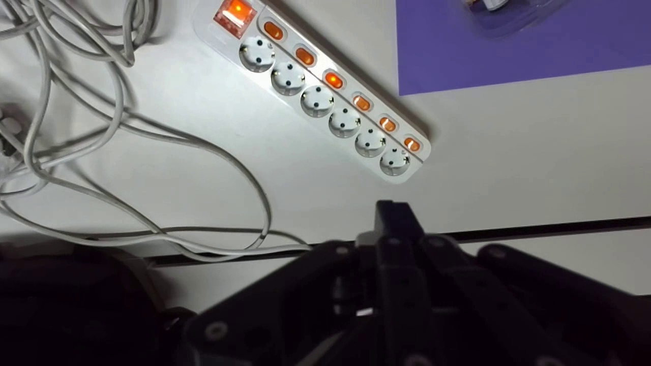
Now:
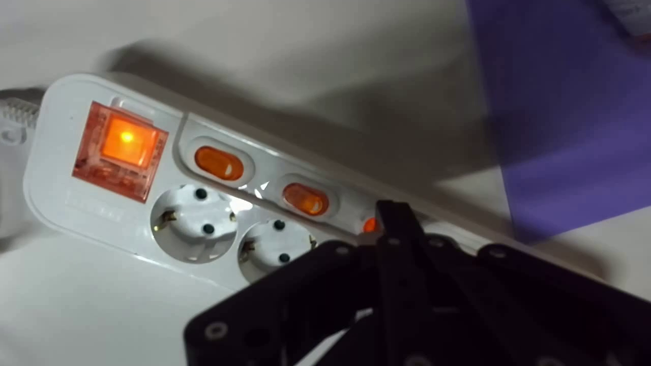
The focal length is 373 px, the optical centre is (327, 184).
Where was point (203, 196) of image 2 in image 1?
[260, 44]
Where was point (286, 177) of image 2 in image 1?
[298, 44]
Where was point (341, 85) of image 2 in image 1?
[331, 8]
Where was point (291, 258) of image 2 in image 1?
[292, 82]
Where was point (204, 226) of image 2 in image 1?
[257, 58]
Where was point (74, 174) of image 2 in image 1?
[214, 18]
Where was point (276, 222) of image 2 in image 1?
[289, 65]
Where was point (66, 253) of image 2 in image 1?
[185, 58]
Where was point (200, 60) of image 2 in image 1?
out of view
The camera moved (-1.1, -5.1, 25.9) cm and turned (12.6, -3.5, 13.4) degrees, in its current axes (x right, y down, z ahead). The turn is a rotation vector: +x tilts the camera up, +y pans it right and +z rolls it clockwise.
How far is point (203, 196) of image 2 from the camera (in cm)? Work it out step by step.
Match in image 1: (260, 44)
Lens distortion: small
Without the rotation = (260, 44) rotated by (-12.6, 3.5, -13.4) degrees = (266, 147)
Parallax in x = 266 - 203 = 63 px
Pixels from centre = 266 - 327 = -61 px
Depth = (focal length × move right - pixels from centre × move ahead) / parallax = (373 × (-1.1) - (-61) × 25.9) / 63 = (-410.3 - (-1579.9)) / 63 = 1169.6 / 63 = 18.6 cm
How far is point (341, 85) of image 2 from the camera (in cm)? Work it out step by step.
Match in image 1: (331, 8)
Lens distortion: small
Without the rotation = (331, 8) rotated by (-12.6, 3.5, -13.4) degrees = (324, 101)
Parallax in x = 324 - 341 = -17 px
Pixels from centre = 324 - 327 = -3 px
Depth = (focal length × move right - pixels from centre × move ahead) / parallax = (373 × (-1.1) - (-3) × 25.9) / (-17) = (-410.3 - (-77.7)) / (-17) = -332.6 / (-17) = 19.6 cm
